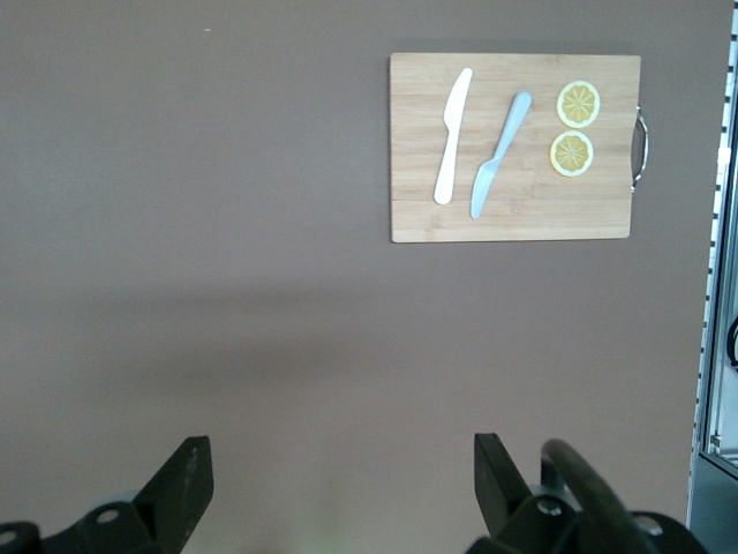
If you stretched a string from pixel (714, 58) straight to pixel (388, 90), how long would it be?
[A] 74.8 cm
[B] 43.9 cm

B

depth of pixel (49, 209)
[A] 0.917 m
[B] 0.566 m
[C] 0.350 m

B

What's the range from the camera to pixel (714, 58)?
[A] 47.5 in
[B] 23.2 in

B

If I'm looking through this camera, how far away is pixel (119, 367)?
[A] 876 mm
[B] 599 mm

B

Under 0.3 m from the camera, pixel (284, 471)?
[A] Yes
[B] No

B

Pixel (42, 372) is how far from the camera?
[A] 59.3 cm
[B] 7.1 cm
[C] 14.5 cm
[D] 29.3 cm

A

